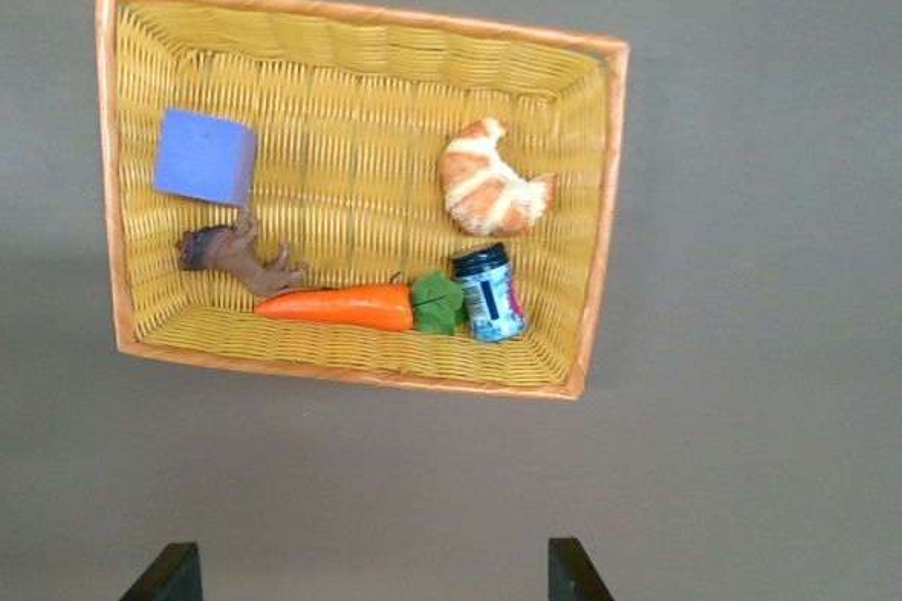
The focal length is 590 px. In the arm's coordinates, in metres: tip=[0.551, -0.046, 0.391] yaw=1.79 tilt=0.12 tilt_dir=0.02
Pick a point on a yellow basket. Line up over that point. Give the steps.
Yellow basket: pixel (353, 92)
Where the gripper would land: (409, 307)
Error right in the picture ≈ -0.044 m
Error up in the picture ≈ 0.179 m
Picture right, in the arm's axes = (cos(yaw), sin(yaw)) = (cos(1.79), sin(1.79)) = (-0.217, 0.976)
Picture up, in the arm's axes = (-sin(yaw), cos(yaw)) = (-0.976, -0.217)
Move = error right × picture right + error up × picture up = -0.044 × (-0.217, 0.976) + 0.179 × (-0.976, -0.217) = (-0.165, -0.082) m
Target = tip + move = (0.551, -0.046) + (-0.165, -0.082) = (0.386, -0.128) m
Distance to move = √((-0.165)² + (-0.082)²) = 0.184 m
Lined up to begin with (within 0.02 m)? 0.184 ≥ 0.02, so no
